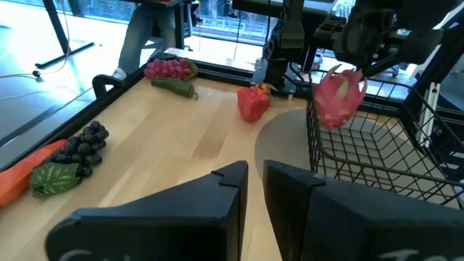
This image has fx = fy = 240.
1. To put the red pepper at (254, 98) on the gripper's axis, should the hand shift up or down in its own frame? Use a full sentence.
For pointing at the red pepper at (254, 98), the required vertical shift in the gripper's frame is down.
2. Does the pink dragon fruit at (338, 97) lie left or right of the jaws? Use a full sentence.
To grasp the pink dragon fruit at (338, 97), the jaws have to slide right.
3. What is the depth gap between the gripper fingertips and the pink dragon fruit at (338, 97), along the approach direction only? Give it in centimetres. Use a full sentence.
Moving straight along its axis, the tool tip reaches the level of the pink dragon fruit at (338, 97) after 34.2 centimetres.
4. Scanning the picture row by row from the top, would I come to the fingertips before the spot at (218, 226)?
Yes.
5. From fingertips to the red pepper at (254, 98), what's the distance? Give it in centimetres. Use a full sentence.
From the end effector fingertips to the red pepper at (254, 98) it is 41.5 centimetres.
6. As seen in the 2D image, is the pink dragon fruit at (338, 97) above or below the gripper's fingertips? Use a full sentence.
The pink dragon fruit at (338, 97) appears above the gripper's fingertips in the 2D image.
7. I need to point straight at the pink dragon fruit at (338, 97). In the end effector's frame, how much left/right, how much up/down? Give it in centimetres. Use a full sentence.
To line the gripper up with the pink dragon fruit at (338, 97) in its own frame, it should move 18.6 centimetres to the right and 3.3 centimetres down.
